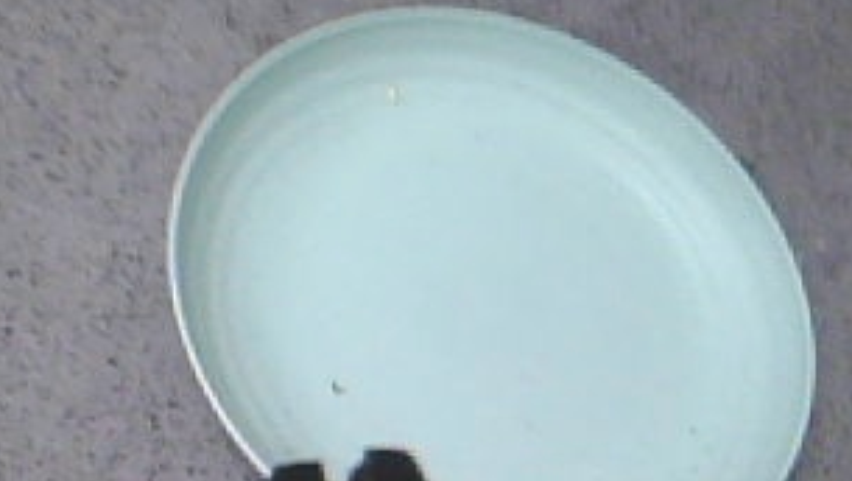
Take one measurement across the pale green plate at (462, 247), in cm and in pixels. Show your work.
Physical span ≈ 20.1 cm
Edge pixels: (196, 135), (797, 452)
Span in pixels = sqrt((797 - 196)^2 + (452 - 135)^2) = 679 px
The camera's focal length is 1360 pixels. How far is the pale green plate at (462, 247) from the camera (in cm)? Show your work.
Depth = focal length * physical span / span in pixels = 1360 * 20.1 / 679 = 40.3 cm
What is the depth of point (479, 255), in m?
0.441
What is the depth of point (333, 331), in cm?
41.4
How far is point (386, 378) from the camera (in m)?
0.410
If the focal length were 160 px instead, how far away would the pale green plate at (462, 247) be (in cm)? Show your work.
Depth = focal length * physical span / span in pixels = 160 * 20.1 / 679 = 4.7 cm
